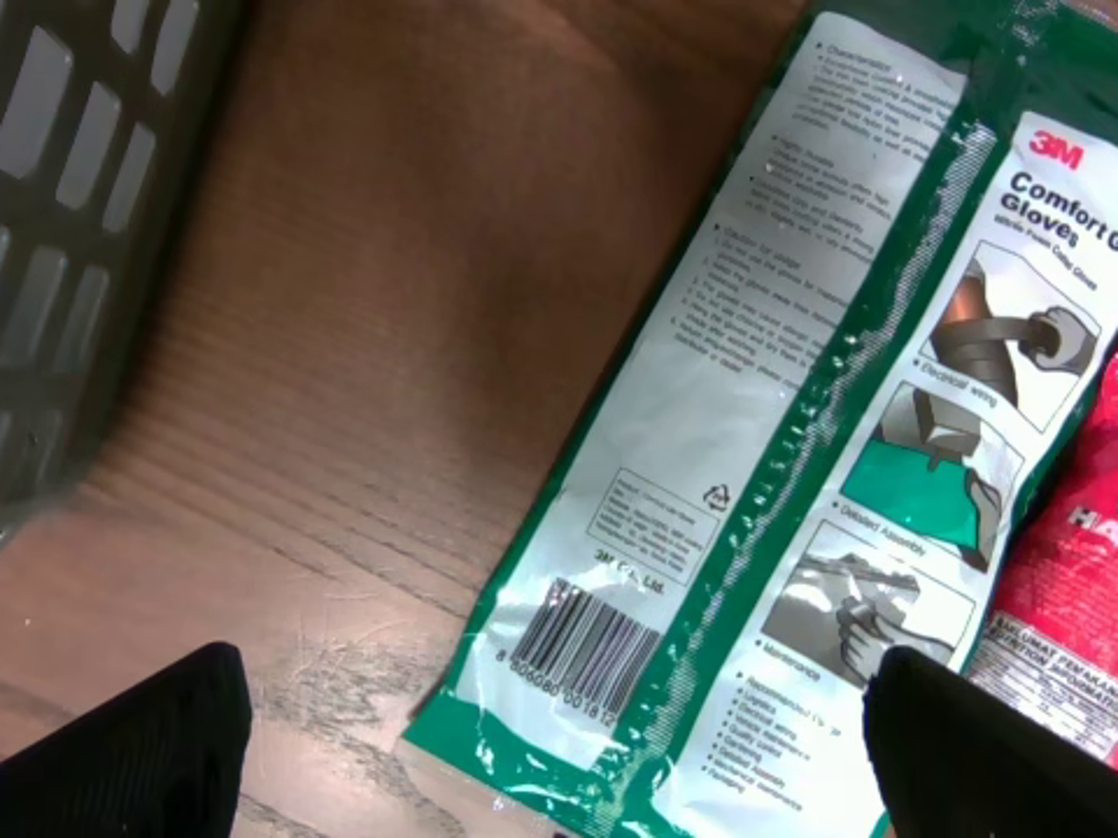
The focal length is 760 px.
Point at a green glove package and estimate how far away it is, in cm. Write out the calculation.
Pixel: (979, 164)
Endpoints: (642, 321), (1016, 519)
Size in pixels = √((1016 - 642)² + (519 - 321)²) = 423 px
True size ≈ 12.6 cm
Distance = focal length · true size / size in pixels = 760 · 12.6 / 423 = 22.6 cm
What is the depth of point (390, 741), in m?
0.233
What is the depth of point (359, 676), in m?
0.233
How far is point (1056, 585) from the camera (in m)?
0.218
